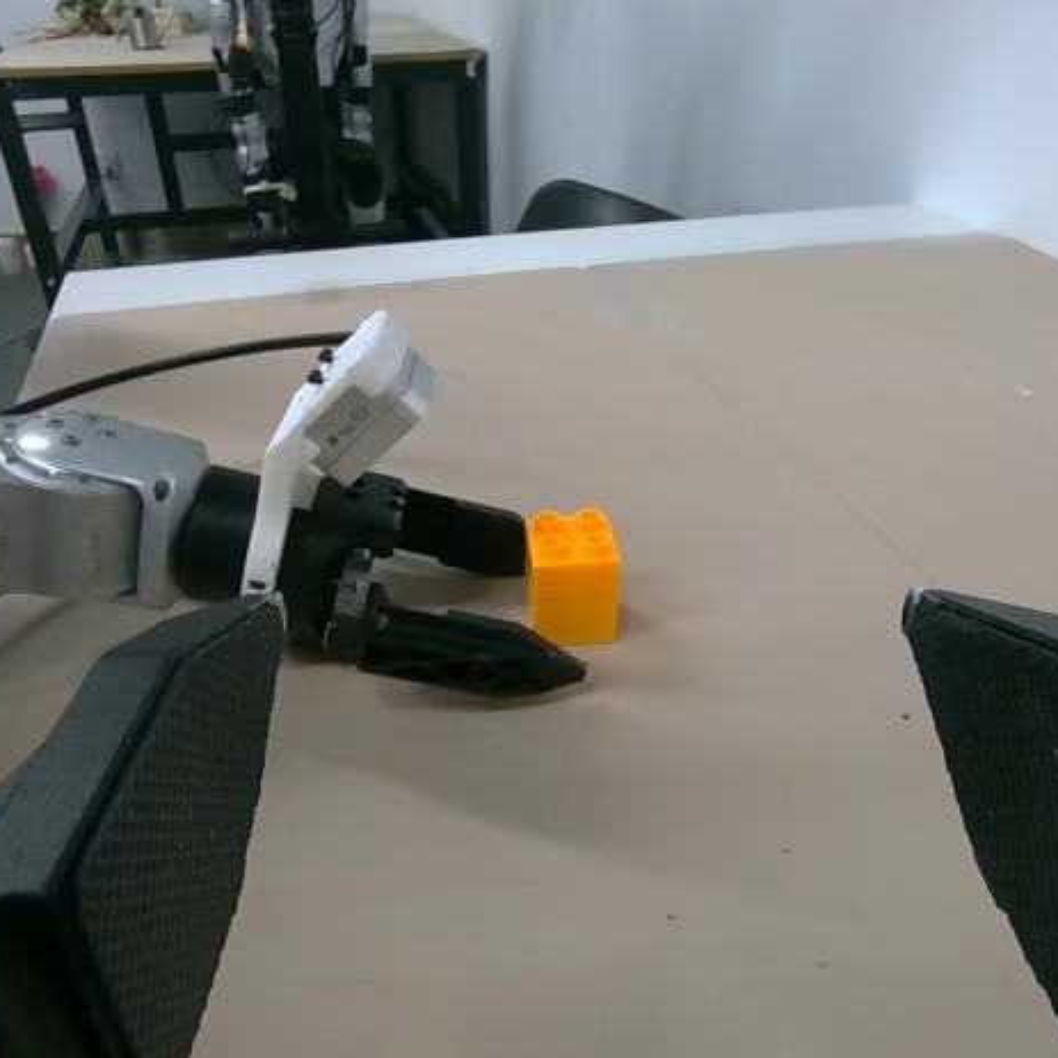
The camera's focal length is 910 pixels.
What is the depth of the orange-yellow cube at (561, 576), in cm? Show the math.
Actual size ≈ 3.1 cm
Endpoints: (529, 576), (620, 576)
Apparent size = 620 − 529 = 91 px
Depth = focal length × actual size ÷ apparent size = 910 × 3.1 ÷ 91 = 31.0 cm
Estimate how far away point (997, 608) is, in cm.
8.8
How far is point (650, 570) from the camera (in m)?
0.360
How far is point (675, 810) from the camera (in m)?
0.259
